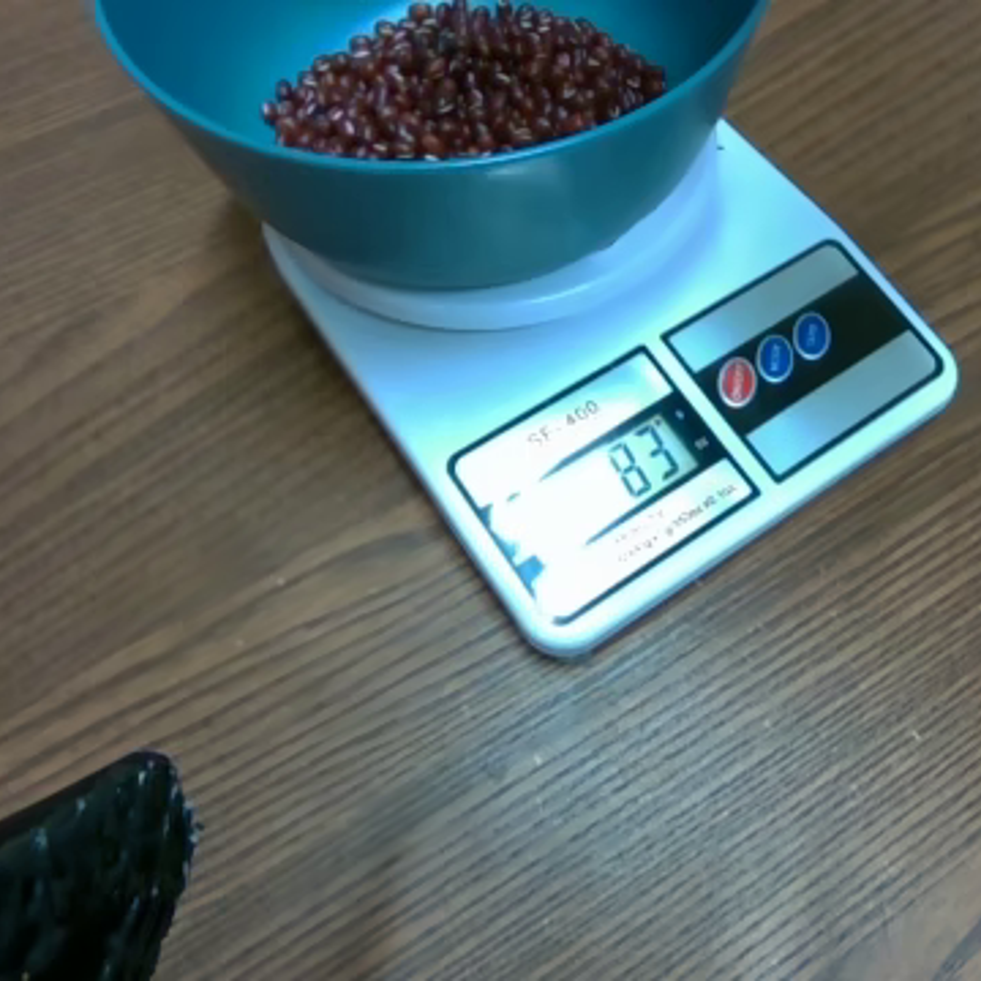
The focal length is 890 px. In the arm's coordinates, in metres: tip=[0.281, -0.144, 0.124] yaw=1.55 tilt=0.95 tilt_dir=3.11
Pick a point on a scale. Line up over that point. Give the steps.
Scale: pixel (628, 404)
Spot straight below the gripper: (610, 894)
Error right in the image ≈ 0.003 m
Error up in the image ≈ 0.124 m
Image right, in the arm's axes = (cos(yaw), sin(yaw)) = (cos(1.55), sin(1.55)) = (0.021, 1.000)
Image up, in the arm's axes = (-sin(yaw), cos(yaw)) = (-1.000, 0.021)
Move = error right · image right + error up · image up = 0.003 · (0.021, 1.000) + 0.124 · (-1.000, 0.021) = (-0.124, 0.006) m
Target = tip + move = (0.281, -0.144) + (-0.124, 0.006) = (0.157, -0.138) m
Length of the move = √((-0.124)² + 0.006²) = 0.124 m
Lined up before moving (within 0.02 m)? 0.124 ≥ 0.02, so no
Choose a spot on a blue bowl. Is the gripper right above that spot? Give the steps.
Blue bowl: pixel (421, 222)
Spot straight below the gripper: (610, 894)
Error right in the image ≈ -0.043 m
Error up in the image ≈ 0.127 m
Image right, in the arm's axes = (cos(yaw), sin(yaw)) = (cos(1.55), sin(1.55)) = (0.021, 1.000)
Image up, in the arm's axes = (-sin(yaw), cos(yaw)) = (-1.000, 0.021)
Move = error right · image right + error up · image up = -0.043 · (0.021, 1.000) + 0.127 · (-1.000, 0.021) = (-0.128, -0.040) m
Target = tip + move = (0.281, -0.144) + (-0.128, -0.040) = (0.153, -0.184) m
Length of the move = √((-0.128)² + (-0.040)²) = 0.134 m
Lined up (within 0.02 m)? 0.134 ≥ 0.02, so no
